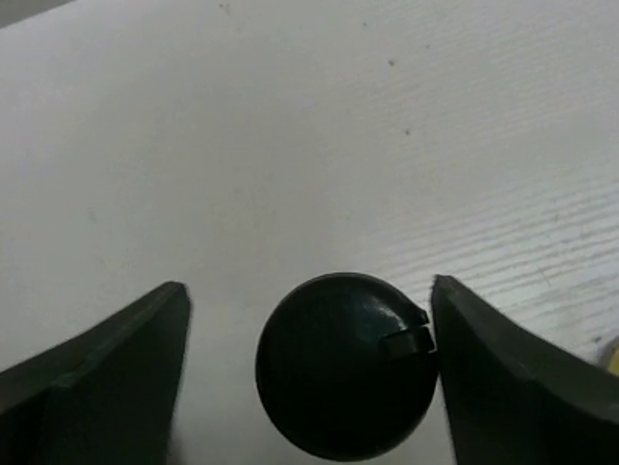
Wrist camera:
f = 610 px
Operator: Is the point at (137, 125) in front of the point at (427, 287), as seen from the camera? Format: JSON
Robot: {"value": false}
Operator: Give the depth of the point at (273, 168) relative to the camera. Answer in inches. Format: JSON
Robot: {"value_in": 10.2}
Operator: Under 6 in from the camera, the point at (107, 197)? Format: JSON
Robot: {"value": false}
Operator: Which is closest to the camera between the point at (22, 422) and the point at (334, 3)? Format: JSON
Robot: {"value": "point at (22, 422)"}
Operator: camera to the point at (42, 447) distance pls
Answer in inches. Format: JSON
Robot: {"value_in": 3.0}
Operator: Measure the point at (334, 3) to the point at (137, 125), straight line. Answer in inches. Format: JSON
Robot: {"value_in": 4.1}
Operator: Quick check: how far is the point at (22, 422) from the point at (107, 197) (inches)? Format: JSON
Robot: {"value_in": 8.3}
Operator: What is the Euclidean distance between the point at (427, 287) and the point at (273, 168) (inches)? Format: JSON
Robot: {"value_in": 3.2}
